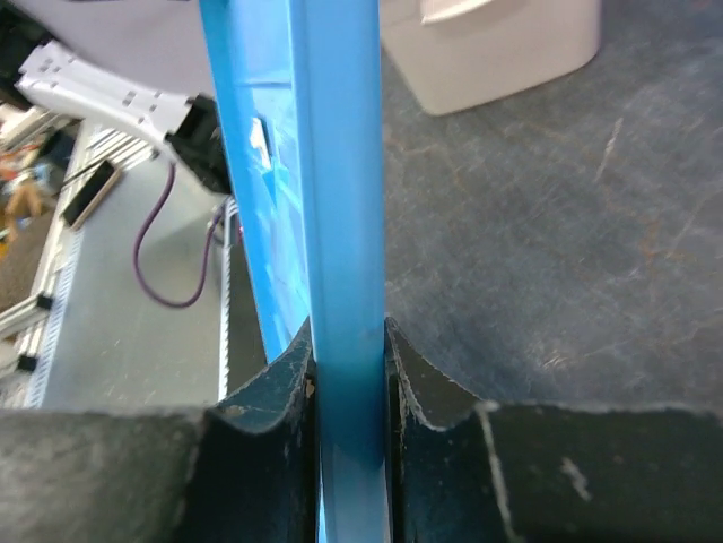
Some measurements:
depth from camera for the spot at pixel (456,123)
(in millimeters) Roughly is fine. Answer in JSON.
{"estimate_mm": 485}
I wonder if the spot at pixel (539,268) is further away from the camera than the spot at pixel (96,398). Answer in JSON.
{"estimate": false}
What's the z-distance of the spot at pixel (442,367) from the camera in millimeters? Roughly is fine. Answer in JSON.
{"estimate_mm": 375}
Between the spot at pixel (277,463) and the spot at pixel (571,86), which is further from where the shot was taken? Answer in JSON.
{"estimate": "spot at pixel (571,86)"}
Quick one: depth of the spot at pixel (652,78) in millimeters? Roughly is fine. Answer in JSON.
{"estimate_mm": 394}
How distant is the spot at pixel (96,398) from the spot at pixel (442,367) in millimeters? Roughly is fine. Answer in JSON.
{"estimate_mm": 471}
How distant is the spot at pixel (652,78) from the spot at pixel (277,463) in millimeters? Roughly is fine. Answer in JSON.
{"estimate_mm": 475}
